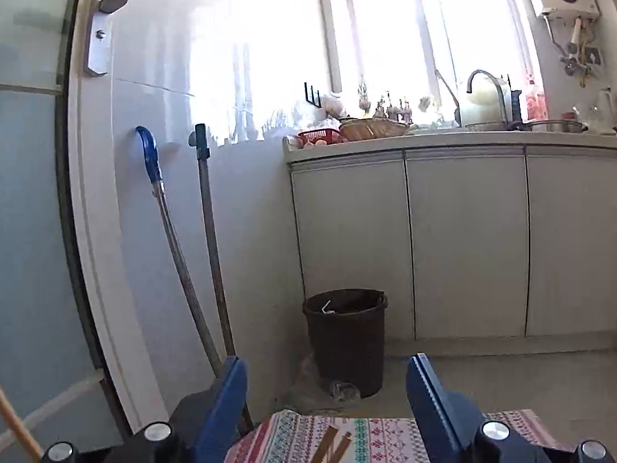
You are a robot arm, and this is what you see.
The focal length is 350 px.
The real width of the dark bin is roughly 226 mm.
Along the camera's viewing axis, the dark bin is 990 mm out.
